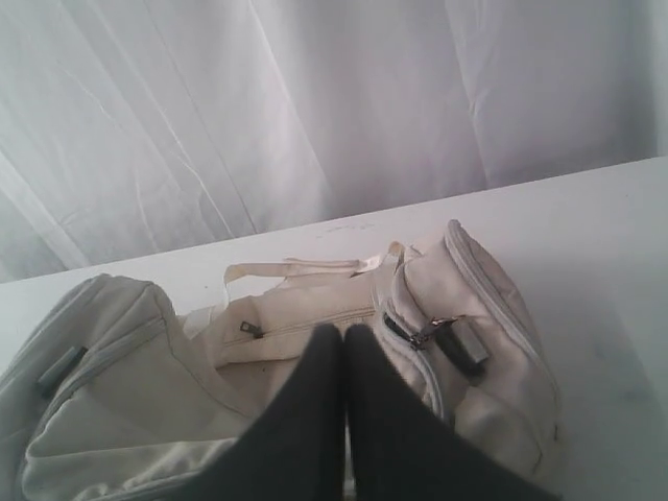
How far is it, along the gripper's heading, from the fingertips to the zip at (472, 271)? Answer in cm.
25.6

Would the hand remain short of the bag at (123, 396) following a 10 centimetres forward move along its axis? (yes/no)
Yes

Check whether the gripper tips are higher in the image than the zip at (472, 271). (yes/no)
No

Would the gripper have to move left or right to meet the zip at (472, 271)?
right

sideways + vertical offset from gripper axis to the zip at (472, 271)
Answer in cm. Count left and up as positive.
(-10.8, -9.5)

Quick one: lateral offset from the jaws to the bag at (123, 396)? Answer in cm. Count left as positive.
17.6

